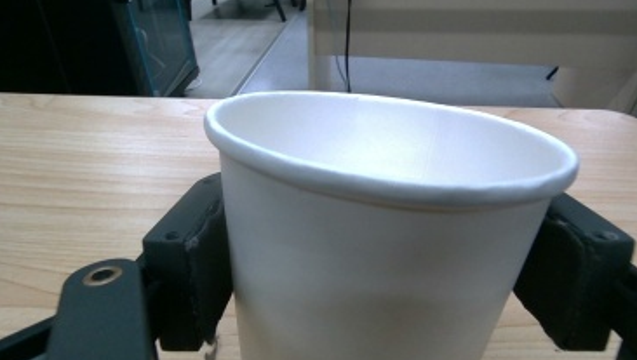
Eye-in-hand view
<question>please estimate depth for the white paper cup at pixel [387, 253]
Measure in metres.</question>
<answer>About 0.056m</answer>
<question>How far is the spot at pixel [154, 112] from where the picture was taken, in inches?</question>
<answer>About 11.7in</answer>
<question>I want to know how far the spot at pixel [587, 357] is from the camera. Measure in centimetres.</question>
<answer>About 13.3cm</answer>
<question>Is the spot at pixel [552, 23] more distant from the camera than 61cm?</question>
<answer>Yep</answer>
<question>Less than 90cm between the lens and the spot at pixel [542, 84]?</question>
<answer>Nope</answer>
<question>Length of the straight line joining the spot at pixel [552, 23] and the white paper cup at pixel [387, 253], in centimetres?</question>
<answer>About 149.1cm</answer>
